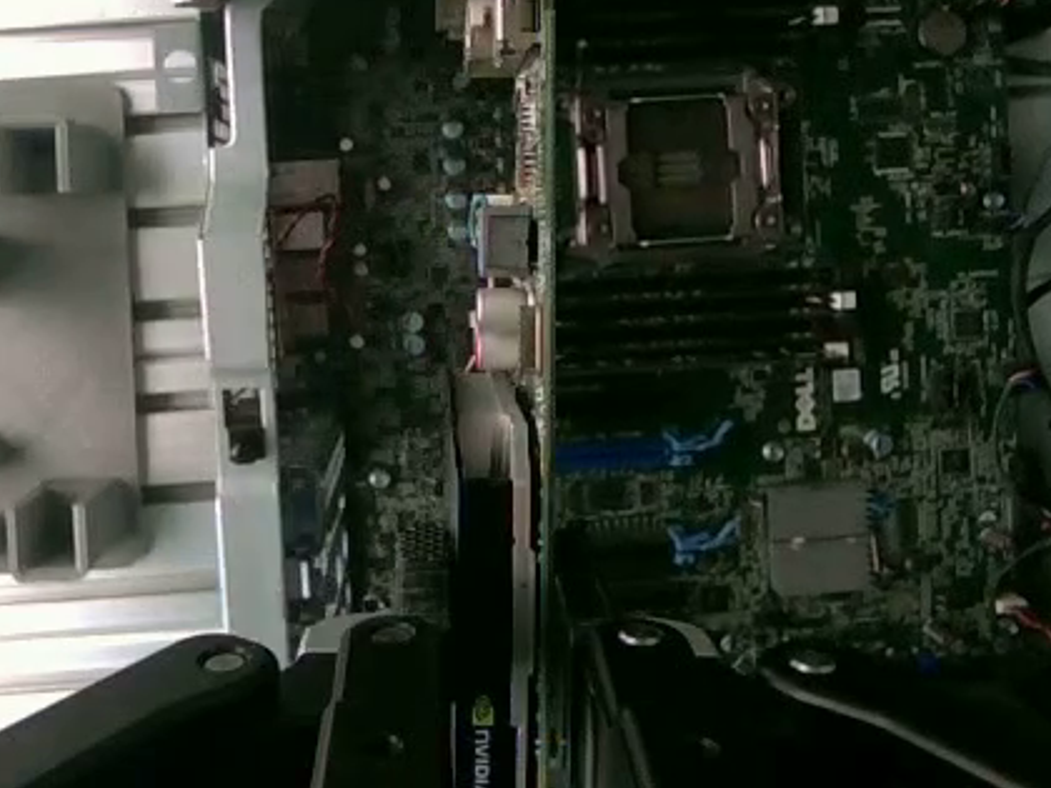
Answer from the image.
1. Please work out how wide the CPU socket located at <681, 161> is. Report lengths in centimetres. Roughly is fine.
8 cm
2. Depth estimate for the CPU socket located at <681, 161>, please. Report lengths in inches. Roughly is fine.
16 in
